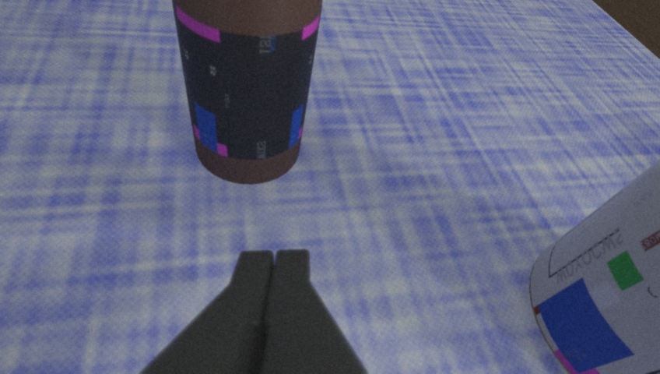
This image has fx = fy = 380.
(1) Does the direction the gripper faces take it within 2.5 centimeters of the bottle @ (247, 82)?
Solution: no
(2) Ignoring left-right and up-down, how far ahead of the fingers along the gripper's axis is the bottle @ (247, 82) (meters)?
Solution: about 0.027 meters
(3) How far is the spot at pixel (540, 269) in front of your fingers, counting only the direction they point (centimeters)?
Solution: about 2.6 centimeters
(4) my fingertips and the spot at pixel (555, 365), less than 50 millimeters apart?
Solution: no
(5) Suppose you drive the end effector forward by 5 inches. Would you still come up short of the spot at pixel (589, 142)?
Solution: no
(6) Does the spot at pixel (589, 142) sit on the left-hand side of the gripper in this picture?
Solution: no
